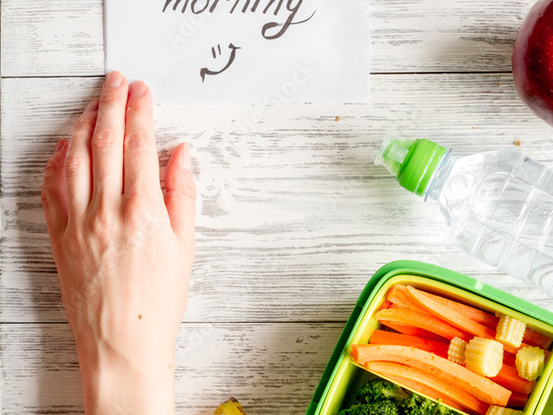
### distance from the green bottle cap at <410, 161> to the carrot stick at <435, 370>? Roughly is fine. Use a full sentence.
Between the green bottle cap at <410, 161> and the carrot stick at <435, 370>, the distance is 12 cm.

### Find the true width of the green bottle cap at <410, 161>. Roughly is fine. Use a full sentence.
The real width of the green bottle cap at <410, 161> is roughly 3 cm.

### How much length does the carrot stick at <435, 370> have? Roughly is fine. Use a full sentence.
The longest measurement of the carrot stick at <435, 370> is around 9 cm.

